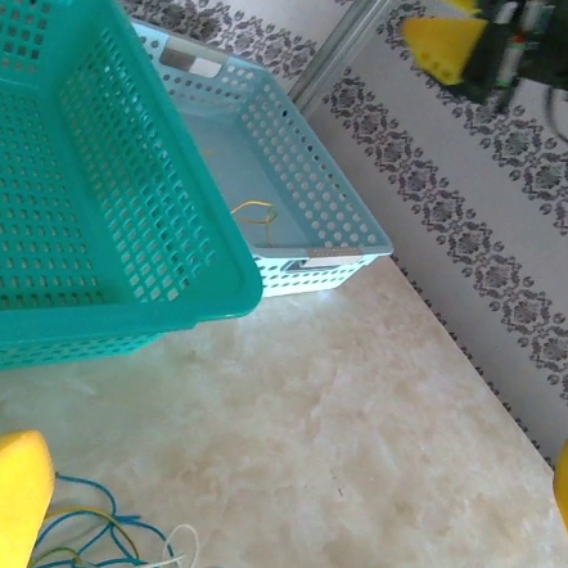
sideways move to the teal basket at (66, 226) - 179 millimetres left
the teal basket forward offset from fingertips along the approach axis - 288 millimetres
